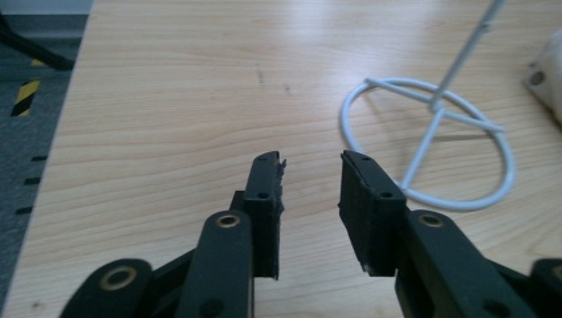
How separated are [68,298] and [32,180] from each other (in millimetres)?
973

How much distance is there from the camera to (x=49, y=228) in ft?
0.500

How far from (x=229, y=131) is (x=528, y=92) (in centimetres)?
30.6

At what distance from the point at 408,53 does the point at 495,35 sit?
0.515 ft

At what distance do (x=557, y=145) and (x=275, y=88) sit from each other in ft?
0.810

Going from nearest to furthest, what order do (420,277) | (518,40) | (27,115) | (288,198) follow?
(420,277) < (288,198) < (518,40) < (27,115)

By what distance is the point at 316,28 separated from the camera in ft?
1.054

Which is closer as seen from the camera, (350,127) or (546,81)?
(350,127)

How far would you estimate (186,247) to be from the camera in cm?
15.5

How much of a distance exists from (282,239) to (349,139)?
92 millimetres

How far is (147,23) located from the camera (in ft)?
0.945

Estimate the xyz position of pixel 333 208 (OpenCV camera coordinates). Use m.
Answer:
(0.033, 0.031, 0.180)

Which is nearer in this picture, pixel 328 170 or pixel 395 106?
pixel 328 170

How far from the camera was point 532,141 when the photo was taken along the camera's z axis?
9.63 inches

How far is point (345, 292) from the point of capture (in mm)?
149

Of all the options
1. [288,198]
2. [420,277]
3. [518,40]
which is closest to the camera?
[420,277]

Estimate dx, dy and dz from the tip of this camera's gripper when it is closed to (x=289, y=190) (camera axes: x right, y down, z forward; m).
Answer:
(-0.004, 0.012, 0.071)

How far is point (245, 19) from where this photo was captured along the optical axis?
1.035 feet

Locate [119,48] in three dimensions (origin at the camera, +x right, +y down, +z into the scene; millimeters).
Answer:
(-145, -100, 256)

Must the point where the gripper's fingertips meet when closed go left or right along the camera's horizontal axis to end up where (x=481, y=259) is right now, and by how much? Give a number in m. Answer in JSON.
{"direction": "right", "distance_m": 0.031}

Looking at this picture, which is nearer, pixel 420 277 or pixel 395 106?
pixel 420 277

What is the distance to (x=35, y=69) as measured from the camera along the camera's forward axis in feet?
3.765

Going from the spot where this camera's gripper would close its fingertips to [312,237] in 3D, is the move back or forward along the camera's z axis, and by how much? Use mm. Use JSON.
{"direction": "forward", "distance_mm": 53}

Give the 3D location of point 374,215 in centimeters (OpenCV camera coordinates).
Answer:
(2.5, 1.5, 7.6)

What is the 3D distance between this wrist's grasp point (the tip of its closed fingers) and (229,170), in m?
0.087

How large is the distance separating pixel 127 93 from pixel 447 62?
0.316 meters

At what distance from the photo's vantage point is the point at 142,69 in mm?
242
